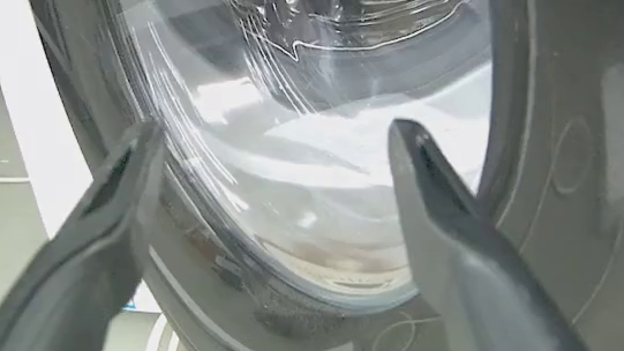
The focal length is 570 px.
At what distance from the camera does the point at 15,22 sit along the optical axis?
1.439 feet

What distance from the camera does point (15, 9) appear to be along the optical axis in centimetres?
43.0

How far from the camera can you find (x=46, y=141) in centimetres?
51.8

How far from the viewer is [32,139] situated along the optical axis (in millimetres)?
519
